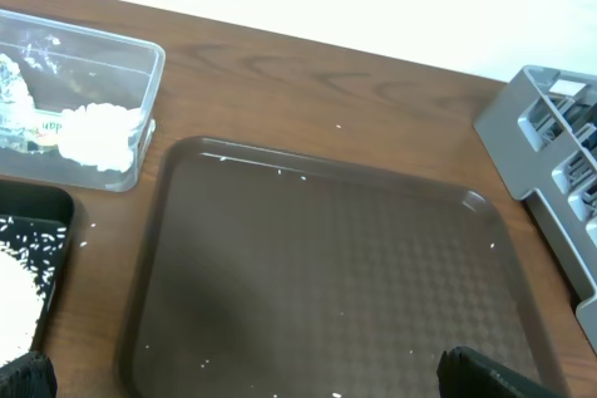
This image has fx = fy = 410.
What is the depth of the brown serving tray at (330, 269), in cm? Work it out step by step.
Physical size ≈ 41.7 cm
Edges: (139, 270), (549, 343)
Size in pixels = √((549 - 139)² + (343 - 270)²) = 416 px
Distance = focal length · physical size / size in pixels = 410 · 41.7 / 416 = 41.1 cm
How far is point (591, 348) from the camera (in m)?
0.42
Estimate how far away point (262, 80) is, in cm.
57.9
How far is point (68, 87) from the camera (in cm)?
46.0
